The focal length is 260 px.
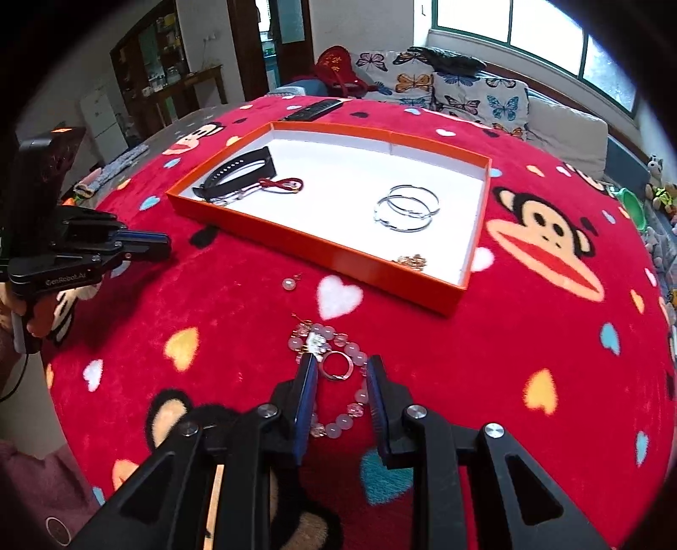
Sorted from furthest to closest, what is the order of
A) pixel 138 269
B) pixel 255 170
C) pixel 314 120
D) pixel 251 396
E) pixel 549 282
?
pixel 314 120, pixel 255 170, pixel 138 269, pixel 549 282, pixel 251 396

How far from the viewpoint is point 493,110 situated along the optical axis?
100.1cm

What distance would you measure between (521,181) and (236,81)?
2764mm

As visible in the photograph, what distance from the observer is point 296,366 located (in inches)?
5.57

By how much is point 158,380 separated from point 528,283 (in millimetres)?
277

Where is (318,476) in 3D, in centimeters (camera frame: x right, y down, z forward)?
(-1.1, 9.2, 10.7)

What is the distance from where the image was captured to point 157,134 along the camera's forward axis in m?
0.51

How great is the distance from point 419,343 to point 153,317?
192 mm

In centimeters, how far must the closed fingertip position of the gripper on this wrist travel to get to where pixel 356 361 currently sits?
1.5

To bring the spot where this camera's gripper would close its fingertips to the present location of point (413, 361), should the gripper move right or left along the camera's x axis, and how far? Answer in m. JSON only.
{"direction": "right", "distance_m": 0.040}

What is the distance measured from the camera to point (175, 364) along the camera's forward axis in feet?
0.47

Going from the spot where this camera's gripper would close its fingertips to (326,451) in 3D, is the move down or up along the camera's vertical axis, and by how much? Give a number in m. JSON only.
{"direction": "down", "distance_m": 0.044}

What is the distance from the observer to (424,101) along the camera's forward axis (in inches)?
47.26

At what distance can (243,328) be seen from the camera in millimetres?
157

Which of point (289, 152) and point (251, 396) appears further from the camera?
point (289, 152)

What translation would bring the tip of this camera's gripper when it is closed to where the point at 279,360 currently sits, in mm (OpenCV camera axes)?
(-35, 3, 15)

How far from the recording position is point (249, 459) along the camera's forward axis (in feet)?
0.19

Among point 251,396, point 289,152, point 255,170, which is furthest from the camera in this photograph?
point 289,152

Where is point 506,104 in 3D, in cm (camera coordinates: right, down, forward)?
(95.1, -106.8, 95.1)

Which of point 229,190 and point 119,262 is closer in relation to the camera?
point 119,262

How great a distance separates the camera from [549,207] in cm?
21.8

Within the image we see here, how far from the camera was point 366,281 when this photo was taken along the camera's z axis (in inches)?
6.48

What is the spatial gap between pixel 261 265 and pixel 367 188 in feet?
0.40

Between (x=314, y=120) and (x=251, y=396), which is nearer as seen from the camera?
(x=251, y=396)

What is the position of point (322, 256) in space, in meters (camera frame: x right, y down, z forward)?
(-0.011, -0.023, 0.166)

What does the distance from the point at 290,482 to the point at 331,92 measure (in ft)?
5.56

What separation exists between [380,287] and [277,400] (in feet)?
0.32
